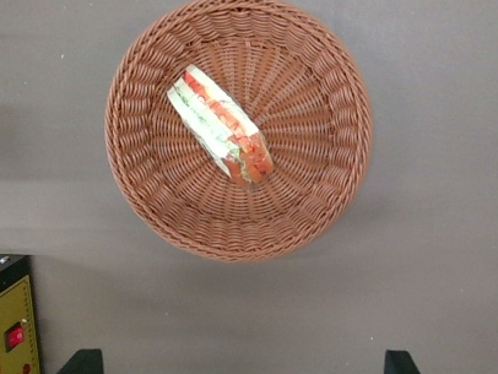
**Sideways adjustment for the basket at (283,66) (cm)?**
1.6cm to the right

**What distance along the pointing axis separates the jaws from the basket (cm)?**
About 41.4cm

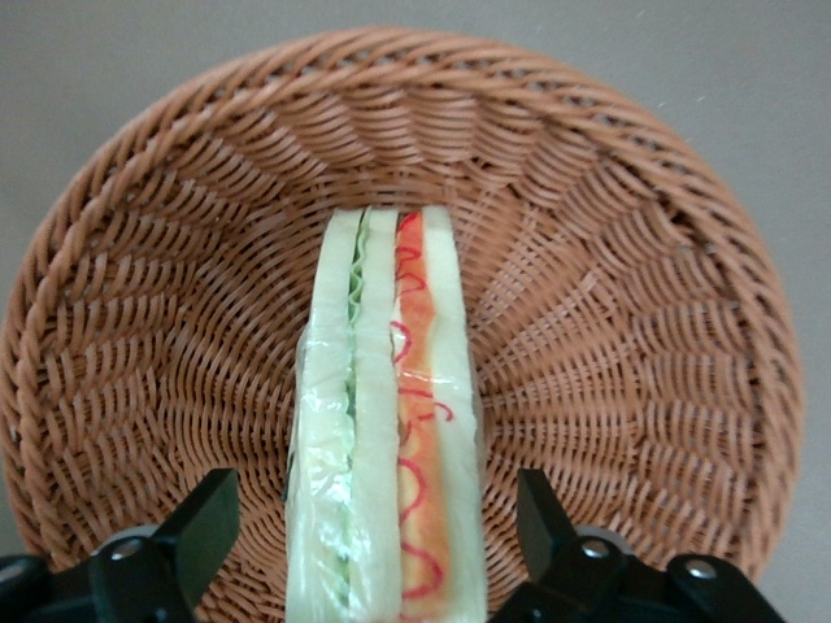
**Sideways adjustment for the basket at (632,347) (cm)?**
10.5cm to the right

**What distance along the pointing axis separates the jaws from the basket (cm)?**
About 5.9cm

